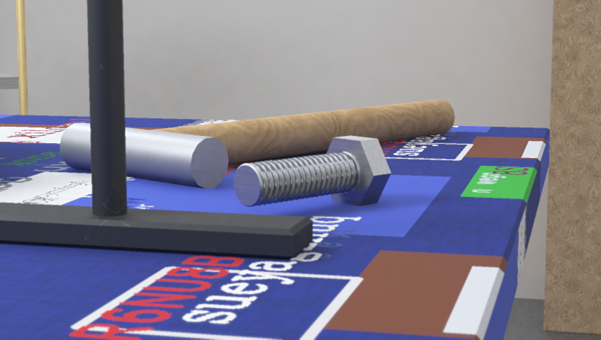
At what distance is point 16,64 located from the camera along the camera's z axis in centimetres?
311.5

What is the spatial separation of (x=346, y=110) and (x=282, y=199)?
0.806 feet

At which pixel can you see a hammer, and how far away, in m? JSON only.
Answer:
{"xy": [254, 140], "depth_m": 0.692}

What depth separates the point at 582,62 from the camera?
2513 millimetres

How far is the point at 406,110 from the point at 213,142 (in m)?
0.230

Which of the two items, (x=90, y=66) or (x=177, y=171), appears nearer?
(x=90, y=66)

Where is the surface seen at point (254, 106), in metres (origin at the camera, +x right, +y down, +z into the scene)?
(-0.118, -0.161, 2.990)

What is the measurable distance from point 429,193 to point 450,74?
230.8 cm

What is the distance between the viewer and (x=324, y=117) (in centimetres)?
74.4

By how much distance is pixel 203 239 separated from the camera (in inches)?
17.57

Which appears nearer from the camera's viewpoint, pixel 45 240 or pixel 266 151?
pixel 45 240

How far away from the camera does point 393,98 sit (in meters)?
2.909

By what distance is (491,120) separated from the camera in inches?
112.78

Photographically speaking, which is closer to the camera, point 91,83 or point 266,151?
point 91,83

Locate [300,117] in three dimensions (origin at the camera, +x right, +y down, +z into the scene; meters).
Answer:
(0.000, -0.032, 0.731)

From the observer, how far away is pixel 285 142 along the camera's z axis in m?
0.713

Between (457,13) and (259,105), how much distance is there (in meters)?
0.549

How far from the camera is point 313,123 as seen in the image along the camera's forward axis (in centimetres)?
73.3
